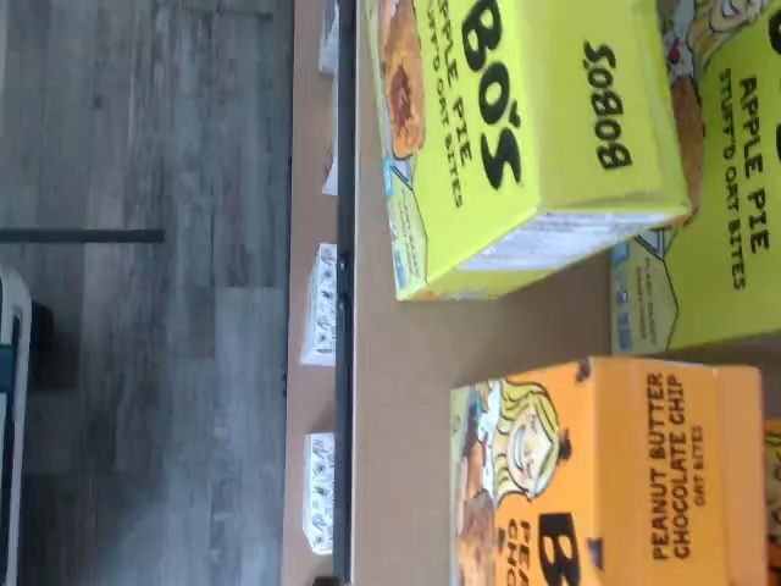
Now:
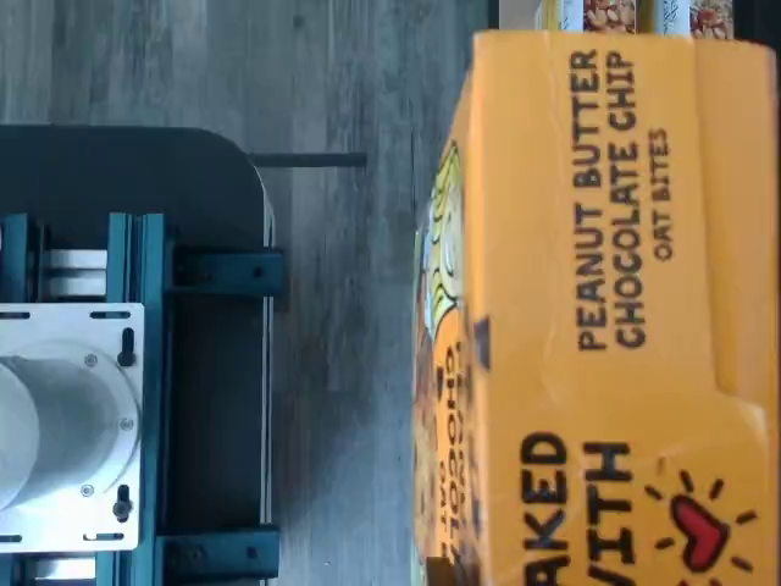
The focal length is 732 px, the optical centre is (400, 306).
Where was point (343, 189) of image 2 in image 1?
[139, 265]
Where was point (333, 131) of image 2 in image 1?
[131, 207]
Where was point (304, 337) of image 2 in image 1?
[92, 415]
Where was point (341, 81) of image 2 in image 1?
[140, 159]
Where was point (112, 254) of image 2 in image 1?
out of view
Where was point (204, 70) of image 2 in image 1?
out of view
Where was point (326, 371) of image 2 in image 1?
[114, 450]
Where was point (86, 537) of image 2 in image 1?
out of view
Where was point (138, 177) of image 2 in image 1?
out of view
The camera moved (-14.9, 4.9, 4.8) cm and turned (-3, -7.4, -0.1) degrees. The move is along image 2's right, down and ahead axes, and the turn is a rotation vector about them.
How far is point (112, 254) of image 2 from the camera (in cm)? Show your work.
In image 1: out of view, so can't triangulate
Estimated depth ~ 62.3 cm
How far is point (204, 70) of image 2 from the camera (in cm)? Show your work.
In image 1: out of view, so can't triangulate
Estimated depth ~ 103.4 cm
